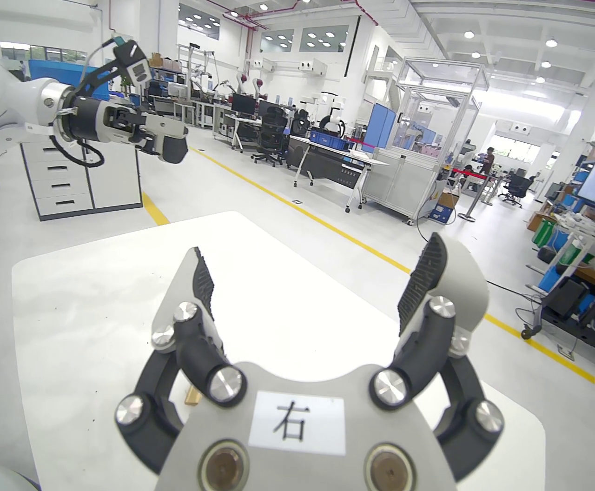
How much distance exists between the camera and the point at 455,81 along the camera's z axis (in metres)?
2.541

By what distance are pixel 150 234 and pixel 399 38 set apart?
6585 millimetres

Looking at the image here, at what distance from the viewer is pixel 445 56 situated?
5.463 m

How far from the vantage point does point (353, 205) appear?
333.5cm

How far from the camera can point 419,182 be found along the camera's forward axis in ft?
9.792

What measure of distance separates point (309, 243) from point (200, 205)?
49.76 inches

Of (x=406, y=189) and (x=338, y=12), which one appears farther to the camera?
(x=338, y=12)

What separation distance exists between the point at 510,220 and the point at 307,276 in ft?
19.712

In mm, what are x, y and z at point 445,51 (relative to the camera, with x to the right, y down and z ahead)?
(3659, -4660, 5337)

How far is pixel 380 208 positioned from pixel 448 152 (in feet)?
3.728

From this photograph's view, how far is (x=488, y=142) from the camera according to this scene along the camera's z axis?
18.192 feet

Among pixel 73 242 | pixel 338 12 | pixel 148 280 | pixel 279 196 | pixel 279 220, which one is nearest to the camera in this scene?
pixel 148 280

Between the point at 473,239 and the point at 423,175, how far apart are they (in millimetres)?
1232

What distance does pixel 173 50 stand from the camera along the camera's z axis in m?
5.202

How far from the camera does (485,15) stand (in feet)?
11.750

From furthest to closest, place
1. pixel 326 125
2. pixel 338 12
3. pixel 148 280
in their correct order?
pixel 338 12 > pixel 326 125 > pixel 148 280

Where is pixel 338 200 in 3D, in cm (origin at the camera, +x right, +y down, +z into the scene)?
(56.9, -49.9, 338.5)

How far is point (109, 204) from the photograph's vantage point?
1894mm

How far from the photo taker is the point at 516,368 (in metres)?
1.277

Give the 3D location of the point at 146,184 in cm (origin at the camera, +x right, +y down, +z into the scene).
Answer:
(-187.0, -58.2, 256.1)

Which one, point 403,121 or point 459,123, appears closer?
point 459,123

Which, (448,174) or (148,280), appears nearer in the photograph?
(148,280)

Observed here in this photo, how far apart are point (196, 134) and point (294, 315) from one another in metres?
6.824
